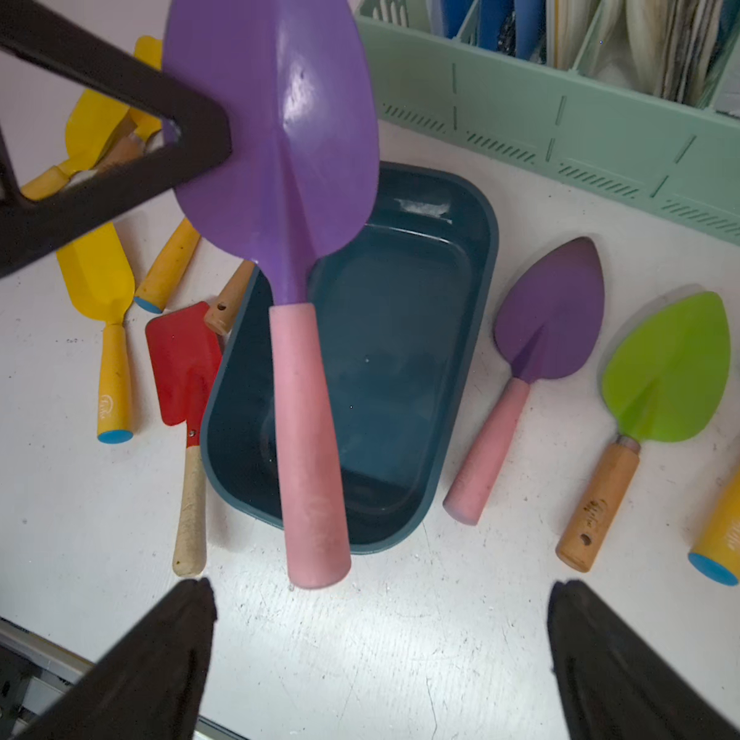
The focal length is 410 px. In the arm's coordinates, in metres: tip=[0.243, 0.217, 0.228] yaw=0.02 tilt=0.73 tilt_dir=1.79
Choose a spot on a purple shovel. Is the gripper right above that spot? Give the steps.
Purple shovel: at (279, 206)
Going straight down, the gripper lands at: (442, 519)
Gap right in the picture ≈ -0.048 m
Gap up in the picture ≈ 0.118 m
Picture right, in the arm's axes = (cos(yaw), sin(yaw)) = (cos(0.02), sin(0.02)) = (1.000, 0.020)
Picture up, in the arm's axes = (-sin(yaw), cos(yaw)) = (-0.020, 1.000)
Move = gap right * picture right + gap up * picture up = -0.048 * (1.000, 0.020) + 0.118 * (-0.020, 1.000) = (-0.050, 0.117) m
Target = tip + move = (0.243, 0.217) + (-0.050, 0.117) = (0.193, 0.334) m
Length of the move = sqrt((-0.050)^2 + 0.117^2) = 0.127 m
Lined up (within 0.02 m)? 0.127 >= 0.02, so no
